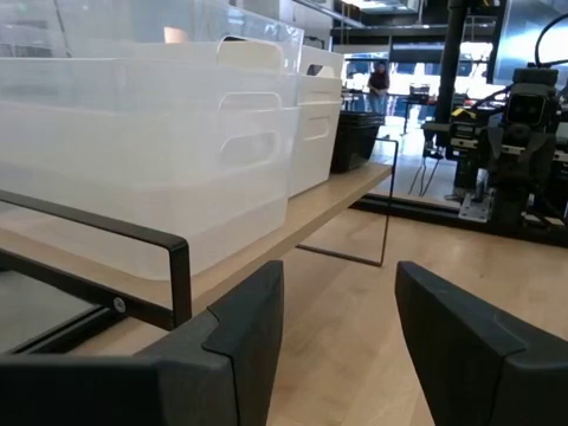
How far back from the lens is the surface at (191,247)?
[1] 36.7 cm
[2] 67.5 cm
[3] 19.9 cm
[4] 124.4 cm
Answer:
[3]
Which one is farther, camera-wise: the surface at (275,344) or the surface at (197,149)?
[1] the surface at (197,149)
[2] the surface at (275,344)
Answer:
[1]
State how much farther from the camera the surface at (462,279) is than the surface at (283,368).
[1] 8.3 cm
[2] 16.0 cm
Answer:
[2]
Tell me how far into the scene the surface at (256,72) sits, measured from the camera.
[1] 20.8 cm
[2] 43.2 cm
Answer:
[1]
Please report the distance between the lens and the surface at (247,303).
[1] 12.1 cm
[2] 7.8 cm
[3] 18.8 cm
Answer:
[2]
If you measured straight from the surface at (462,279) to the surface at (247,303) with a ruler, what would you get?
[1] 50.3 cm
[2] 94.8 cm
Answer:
[1]
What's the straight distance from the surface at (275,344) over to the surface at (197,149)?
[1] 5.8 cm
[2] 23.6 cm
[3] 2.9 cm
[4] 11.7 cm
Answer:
[4]
